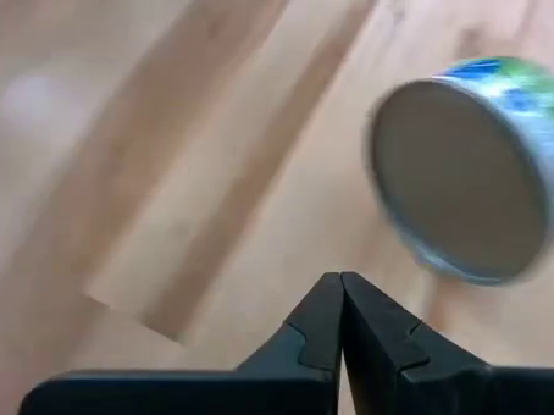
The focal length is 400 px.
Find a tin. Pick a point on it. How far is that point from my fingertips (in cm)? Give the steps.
Where the fingertips would meet: pixel (344, 292), depth ≈ 11.0 cm
Tin: pixel (486, 171), depth ≈ 13.1 cm
Ahead = object depth − fingertip depth = 13.1 − 11.0 = 2.1 cm
Right of the fingertips ≈ 4.9 cm
Down from the fingertips ≈ -3.6 cm
Total distance = √(ahead² + right² + down²) = √(2.1² + 4.9² + (-3.6)²) = 6.4 cm
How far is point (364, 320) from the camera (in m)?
0.08
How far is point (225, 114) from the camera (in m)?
0.20
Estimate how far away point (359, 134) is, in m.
0.21
